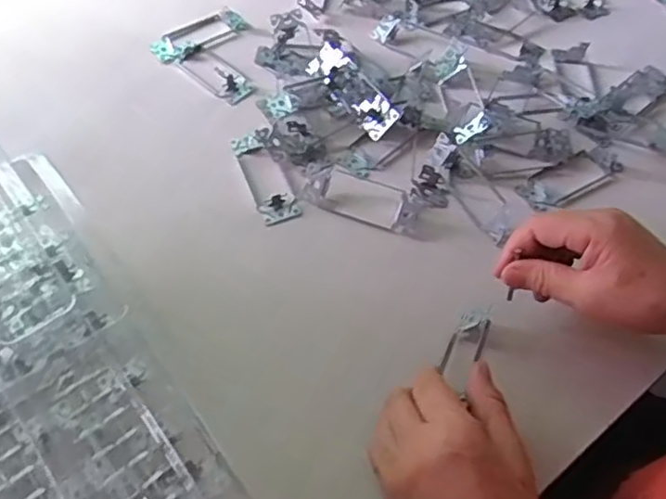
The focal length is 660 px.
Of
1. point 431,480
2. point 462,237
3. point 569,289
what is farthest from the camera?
point 462,237

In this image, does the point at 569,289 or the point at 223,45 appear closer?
the point at 569,289

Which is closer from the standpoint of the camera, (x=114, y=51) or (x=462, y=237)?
(x=462, y=237)

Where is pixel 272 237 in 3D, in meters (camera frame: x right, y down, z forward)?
(-0.052, -0.010, 0.567)

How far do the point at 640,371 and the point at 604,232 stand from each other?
0.435 feet

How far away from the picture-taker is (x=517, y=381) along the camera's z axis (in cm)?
47.8

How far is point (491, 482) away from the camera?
14.63 inches

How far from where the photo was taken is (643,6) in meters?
0.690

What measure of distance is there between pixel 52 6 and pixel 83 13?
0.038 meters

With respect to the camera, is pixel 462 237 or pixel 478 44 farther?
pixel 478 44

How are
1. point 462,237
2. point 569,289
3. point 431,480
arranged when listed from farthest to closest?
point 462,237 → point 569,289 → point 431,480

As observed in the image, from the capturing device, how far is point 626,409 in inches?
18.51

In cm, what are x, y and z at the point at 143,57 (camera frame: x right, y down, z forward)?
(-19.1, -19.4, 66.2)

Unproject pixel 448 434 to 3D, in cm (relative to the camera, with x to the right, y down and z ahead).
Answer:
(6.6, 10.6, 38.1)

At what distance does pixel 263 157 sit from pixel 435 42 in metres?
0.226

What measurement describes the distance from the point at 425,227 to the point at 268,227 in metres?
0.133

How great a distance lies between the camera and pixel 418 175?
567 mm

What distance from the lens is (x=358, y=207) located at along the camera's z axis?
567 mm

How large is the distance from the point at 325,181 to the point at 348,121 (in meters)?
0.078

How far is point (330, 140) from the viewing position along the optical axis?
0.604 m

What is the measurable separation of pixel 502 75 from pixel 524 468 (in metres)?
0.385

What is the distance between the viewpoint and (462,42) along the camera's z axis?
0.657 m

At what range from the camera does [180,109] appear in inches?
24.66
